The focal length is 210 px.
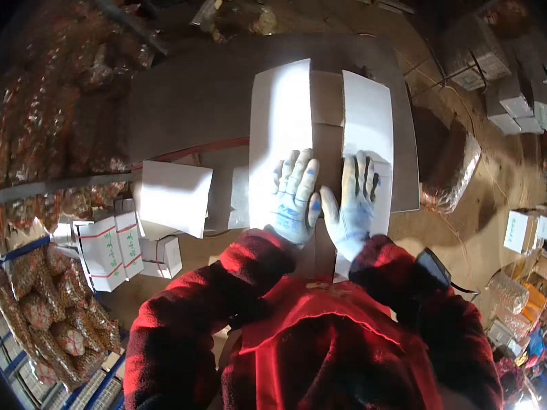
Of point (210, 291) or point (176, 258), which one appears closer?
point (210, 291)

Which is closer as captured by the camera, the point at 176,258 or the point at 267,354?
the point at 267,354

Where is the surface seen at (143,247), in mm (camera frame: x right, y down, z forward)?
(-889, 276, 1210)

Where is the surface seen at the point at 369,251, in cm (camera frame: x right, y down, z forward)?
(14.1, 6.7, 28.0)

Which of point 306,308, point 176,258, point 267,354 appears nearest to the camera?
point 267,354

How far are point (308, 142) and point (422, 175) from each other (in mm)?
1333

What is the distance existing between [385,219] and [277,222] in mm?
210

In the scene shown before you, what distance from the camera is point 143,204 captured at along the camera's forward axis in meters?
0.570

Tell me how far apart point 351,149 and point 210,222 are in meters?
0.424

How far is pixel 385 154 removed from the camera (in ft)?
1.138

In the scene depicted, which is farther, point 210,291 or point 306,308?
point 210,291

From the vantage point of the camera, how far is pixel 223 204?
0.563 metres

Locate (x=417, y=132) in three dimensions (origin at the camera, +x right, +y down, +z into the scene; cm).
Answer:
(101.6, -53.4, 117.8)

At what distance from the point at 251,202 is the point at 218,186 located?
0.210 meters

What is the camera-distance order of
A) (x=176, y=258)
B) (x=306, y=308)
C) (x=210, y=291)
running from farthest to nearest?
(x=176, y=258), (x=210, y=291), (x=306, y=308)

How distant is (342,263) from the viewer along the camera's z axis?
356 millimetres

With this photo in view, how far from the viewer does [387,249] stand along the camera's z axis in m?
0.273

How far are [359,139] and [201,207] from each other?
1.352 ft

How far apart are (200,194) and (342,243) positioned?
15.11 inches

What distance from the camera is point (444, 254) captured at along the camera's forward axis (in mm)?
1295

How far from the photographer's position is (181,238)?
4.534ft

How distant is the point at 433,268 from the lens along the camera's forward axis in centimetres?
22.1

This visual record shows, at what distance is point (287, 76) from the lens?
29.5 cm
